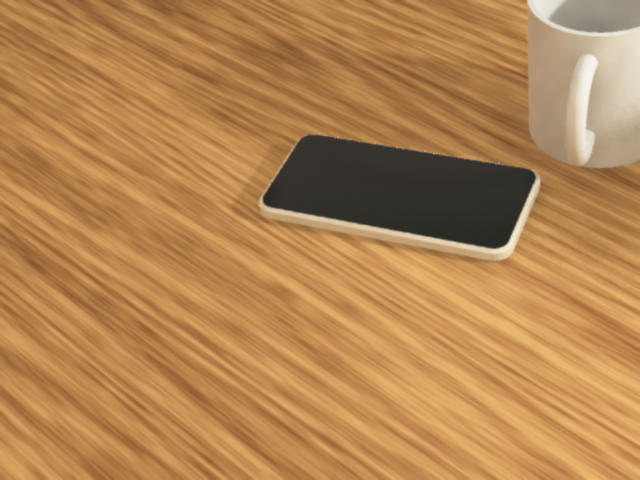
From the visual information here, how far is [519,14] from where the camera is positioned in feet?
2.64

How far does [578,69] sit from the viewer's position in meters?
0.63

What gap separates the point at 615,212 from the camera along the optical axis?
0.66 meters

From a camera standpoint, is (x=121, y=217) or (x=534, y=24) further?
(x=121, y=217)

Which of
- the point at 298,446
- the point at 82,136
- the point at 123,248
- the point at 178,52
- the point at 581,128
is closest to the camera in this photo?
the point at 298,446

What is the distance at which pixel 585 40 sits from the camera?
633 millimetres

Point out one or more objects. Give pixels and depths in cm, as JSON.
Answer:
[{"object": "mug", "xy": [586, 75], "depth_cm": 62.5}]

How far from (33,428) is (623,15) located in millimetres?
387

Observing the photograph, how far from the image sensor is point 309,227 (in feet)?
2.23

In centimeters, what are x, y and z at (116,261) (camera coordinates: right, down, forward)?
(-11.0, 1.2, 67.9)

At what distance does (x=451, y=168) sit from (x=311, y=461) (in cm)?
20.1

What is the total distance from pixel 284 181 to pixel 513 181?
4.95 inches

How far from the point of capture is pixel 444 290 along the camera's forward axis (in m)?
0.63

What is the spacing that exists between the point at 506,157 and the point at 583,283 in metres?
0.11

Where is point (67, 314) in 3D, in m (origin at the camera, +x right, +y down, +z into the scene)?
(-0.131, 0.039, 0.654)

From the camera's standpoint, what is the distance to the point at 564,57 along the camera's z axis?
0.65 meters

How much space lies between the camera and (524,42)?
2.563ft

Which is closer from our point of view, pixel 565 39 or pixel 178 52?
pixel 565 39
